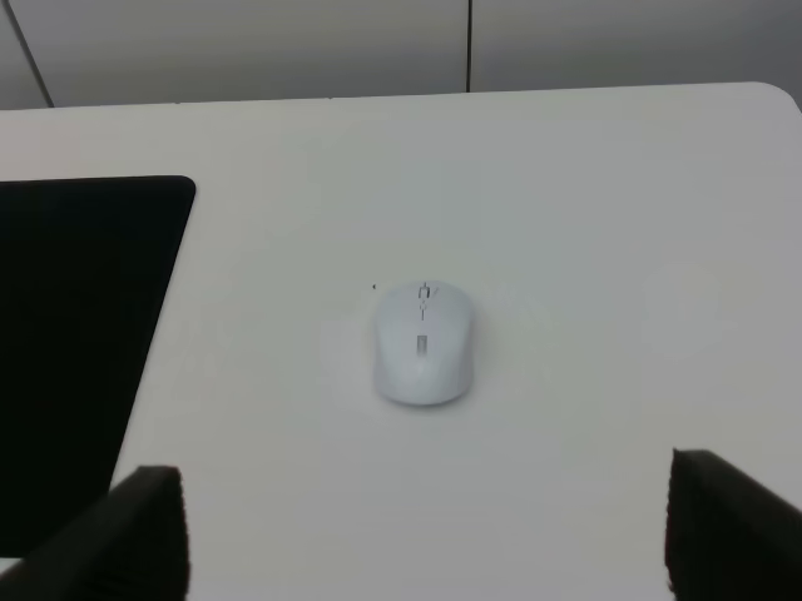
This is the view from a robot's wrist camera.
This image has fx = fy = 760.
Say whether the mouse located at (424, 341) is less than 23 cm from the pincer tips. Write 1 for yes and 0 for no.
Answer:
0
